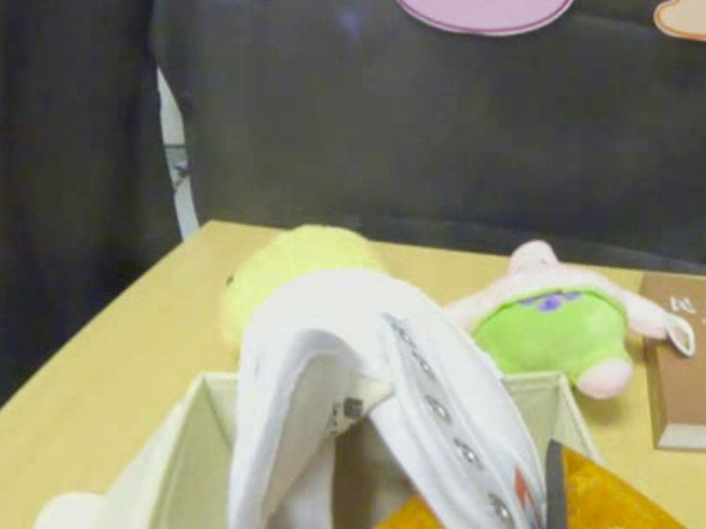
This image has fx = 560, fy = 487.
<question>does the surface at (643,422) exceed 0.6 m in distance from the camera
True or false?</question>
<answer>False.</answer>
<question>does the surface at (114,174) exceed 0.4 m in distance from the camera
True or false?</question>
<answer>True.</answer>
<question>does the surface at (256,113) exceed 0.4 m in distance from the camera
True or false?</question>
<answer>True.</answer>
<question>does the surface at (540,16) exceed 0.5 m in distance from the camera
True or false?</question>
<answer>True.</answer>
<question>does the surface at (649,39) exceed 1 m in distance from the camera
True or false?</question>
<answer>False.</answer>
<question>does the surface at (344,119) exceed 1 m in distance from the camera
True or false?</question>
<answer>False.</answer>
